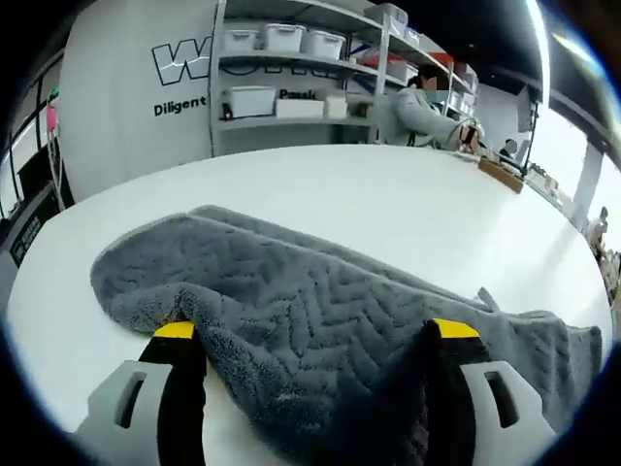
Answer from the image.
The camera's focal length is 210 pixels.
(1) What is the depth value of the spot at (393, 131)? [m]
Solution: Estimated at 1.058 metres.
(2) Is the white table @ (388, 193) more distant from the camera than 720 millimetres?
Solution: no
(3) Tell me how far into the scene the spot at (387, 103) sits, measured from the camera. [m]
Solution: About 0.992 metres from the camera.
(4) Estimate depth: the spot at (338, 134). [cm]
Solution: Somewhere near 236.2 centimetres.
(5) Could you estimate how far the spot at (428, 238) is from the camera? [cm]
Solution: Close to 22.5 centimetres.
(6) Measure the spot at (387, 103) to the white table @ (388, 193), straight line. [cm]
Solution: 102.7 centimetres
